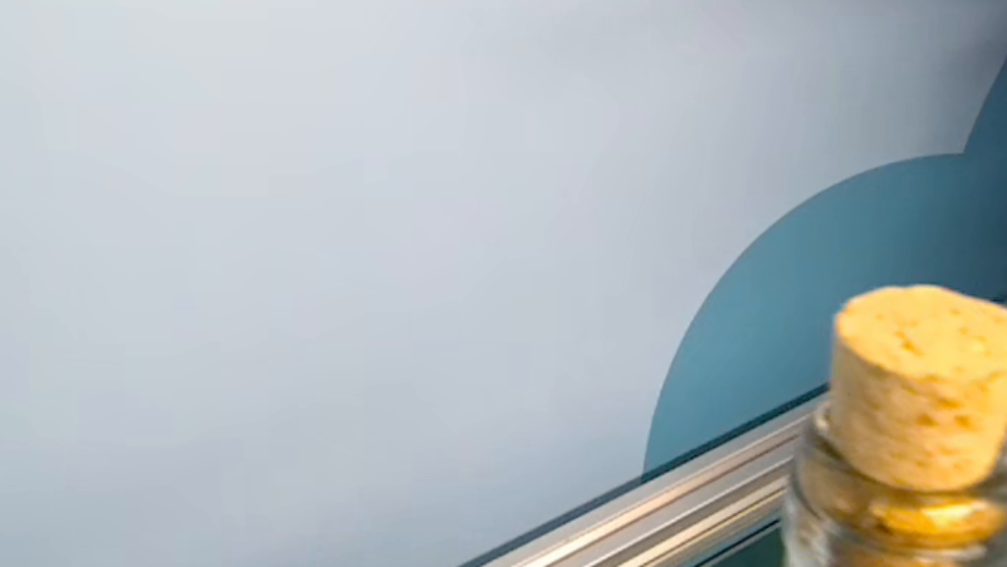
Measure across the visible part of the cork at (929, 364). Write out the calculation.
Real size: about 2.5 cm
Edges: (892, 485), (952, 291)
Size in pixels = sqrt((952 - 892)^2 + (485 - 291)^2) = 203 px
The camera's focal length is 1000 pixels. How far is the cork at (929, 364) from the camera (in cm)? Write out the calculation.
Depth = focal length * real size / size in pixels = 1000 * 2.5 / 203 = 12.3 cm
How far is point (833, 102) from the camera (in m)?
0.518
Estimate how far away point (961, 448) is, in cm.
11.7
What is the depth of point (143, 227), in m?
0.344
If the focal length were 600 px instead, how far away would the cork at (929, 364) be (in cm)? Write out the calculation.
Depth = focal length * real size / size in pixels = 600 * 2.5 / 203 = 7.4 cm
